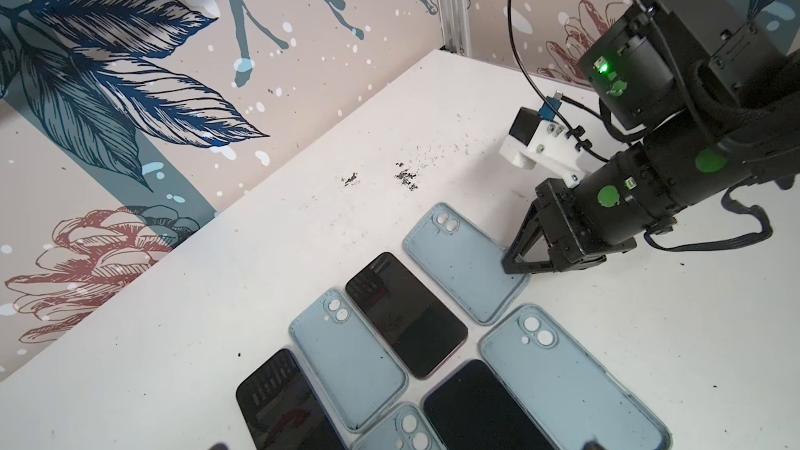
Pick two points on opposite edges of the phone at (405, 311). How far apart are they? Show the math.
Physical size ≈ 7.0 cm
Opposite edges: (381, 335), (429, 290)
Size in the image = √((429 − 381)² + (335 − 290)²) = 66 px
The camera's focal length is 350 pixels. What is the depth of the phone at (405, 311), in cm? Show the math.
Depth = focal length × physical size ÷ size in the image = 350 × 7.0 ÷ 66 = 37.1 cm
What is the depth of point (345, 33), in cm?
60.1
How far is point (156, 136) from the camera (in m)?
0.494
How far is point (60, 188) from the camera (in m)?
0.451
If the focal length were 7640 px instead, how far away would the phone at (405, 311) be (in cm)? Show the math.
Depth = focal length × physical size ÷ size in the image = 7640 × 7.0 ÷ 66 = 810.3 cm
